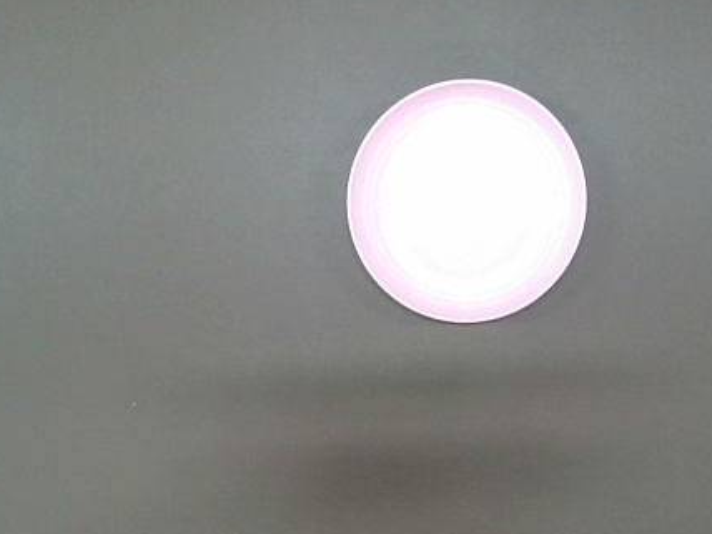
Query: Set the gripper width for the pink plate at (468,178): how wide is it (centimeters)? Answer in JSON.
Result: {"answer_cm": 19.7}
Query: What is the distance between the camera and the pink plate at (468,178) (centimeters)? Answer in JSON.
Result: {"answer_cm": 54.4}
